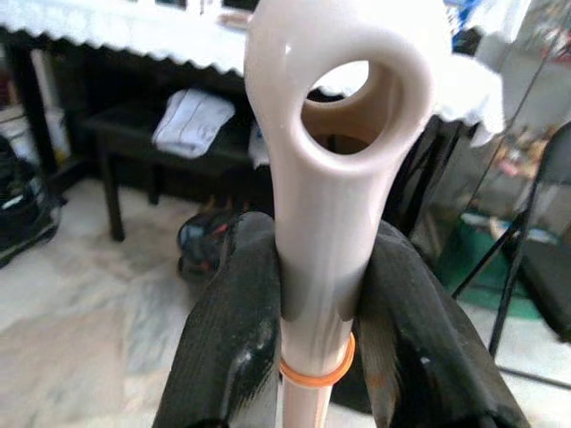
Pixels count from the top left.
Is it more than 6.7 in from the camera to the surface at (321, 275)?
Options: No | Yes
No
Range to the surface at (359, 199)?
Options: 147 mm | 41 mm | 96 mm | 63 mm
63 mm
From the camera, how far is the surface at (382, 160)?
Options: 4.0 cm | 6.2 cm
6.2 cm
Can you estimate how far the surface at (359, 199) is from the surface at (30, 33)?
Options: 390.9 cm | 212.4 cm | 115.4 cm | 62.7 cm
115.4 cm
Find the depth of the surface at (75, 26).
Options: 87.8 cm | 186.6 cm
87.8 cm
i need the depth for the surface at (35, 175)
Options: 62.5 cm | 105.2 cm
105.2 cm
